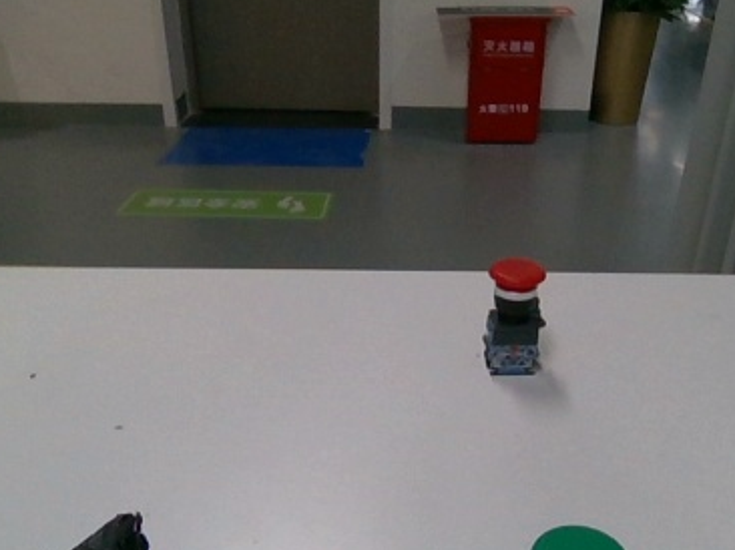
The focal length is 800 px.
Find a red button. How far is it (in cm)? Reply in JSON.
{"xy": [515, 273], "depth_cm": 53.1}
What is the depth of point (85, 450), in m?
0.49
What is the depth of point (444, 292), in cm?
66.6
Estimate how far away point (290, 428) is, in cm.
50.5
